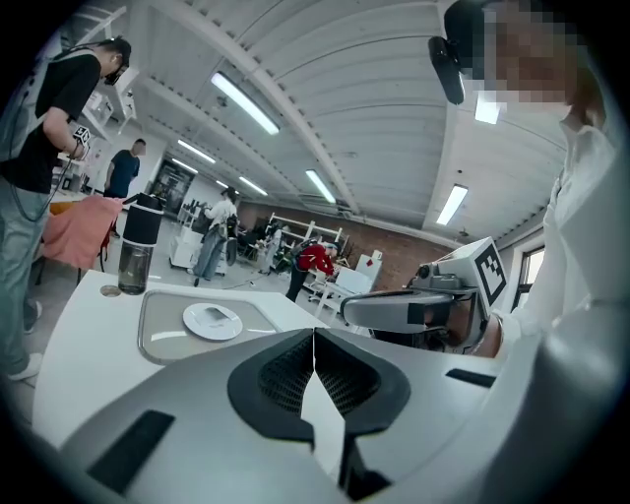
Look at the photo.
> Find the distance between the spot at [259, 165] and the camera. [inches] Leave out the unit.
141.0
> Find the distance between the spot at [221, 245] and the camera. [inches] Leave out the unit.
83.0
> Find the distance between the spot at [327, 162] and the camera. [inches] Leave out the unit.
101.3
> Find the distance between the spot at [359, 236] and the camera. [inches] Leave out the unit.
163.5
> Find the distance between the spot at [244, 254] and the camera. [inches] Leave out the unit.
162.9
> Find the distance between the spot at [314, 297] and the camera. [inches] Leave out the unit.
137.7
